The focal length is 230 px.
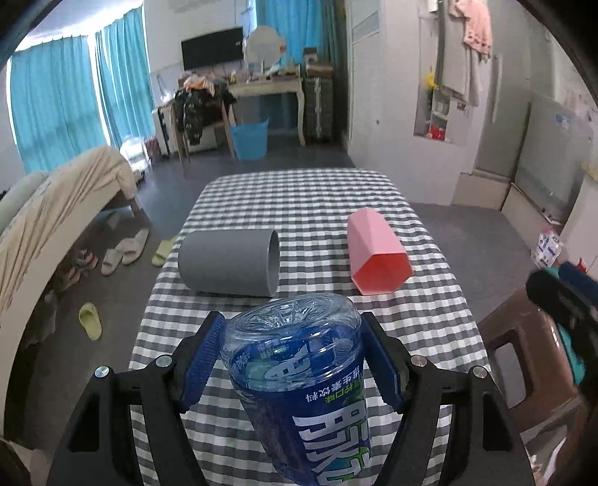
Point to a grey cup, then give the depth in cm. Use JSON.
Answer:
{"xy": [228, 261], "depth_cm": 21.0}

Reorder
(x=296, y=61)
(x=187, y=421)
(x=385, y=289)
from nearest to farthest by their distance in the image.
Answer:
1. (x=187, y=421)
2. (x=385, y=289)
3. (x=296, y=61)

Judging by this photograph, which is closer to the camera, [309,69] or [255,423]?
[255,423]

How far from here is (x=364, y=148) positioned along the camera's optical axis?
1335mm

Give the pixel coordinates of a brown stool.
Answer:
(523, 366)

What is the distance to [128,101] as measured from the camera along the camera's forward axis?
2.013 m

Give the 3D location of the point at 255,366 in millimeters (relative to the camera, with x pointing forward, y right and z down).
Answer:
(83, -14, 44)

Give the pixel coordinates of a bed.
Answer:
[49,209]

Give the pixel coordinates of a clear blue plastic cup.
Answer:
[295,378]

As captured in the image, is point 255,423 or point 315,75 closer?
point 255,423

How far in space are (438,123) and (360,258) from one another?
1255 millimetres

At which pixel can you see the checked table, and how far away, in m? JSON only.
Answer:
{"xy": [307, 202], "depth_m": 0.379}

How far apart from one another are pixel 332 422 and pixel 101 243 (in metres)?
1.712

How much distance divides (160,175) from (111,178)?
0.867 m

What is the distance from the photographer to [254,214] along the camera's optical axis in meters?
0.362

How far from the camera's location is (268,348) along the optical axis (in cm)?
8.4

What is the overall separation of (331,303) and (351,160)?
190.0 centimetres

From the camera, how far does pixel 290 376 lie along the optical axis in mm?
79

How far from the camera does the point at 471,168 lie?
107.8 centimetres

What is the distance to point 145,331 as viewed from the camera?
0.217 meters

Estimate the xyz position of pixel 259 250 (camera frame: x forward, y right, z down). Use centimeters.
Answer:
(20.7, -2.8, -0.5)

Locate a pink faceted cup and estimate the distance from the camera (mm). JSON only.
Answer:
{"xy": [375, 254], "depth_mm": 203}

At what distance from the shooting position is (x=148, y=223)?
128.7 cm
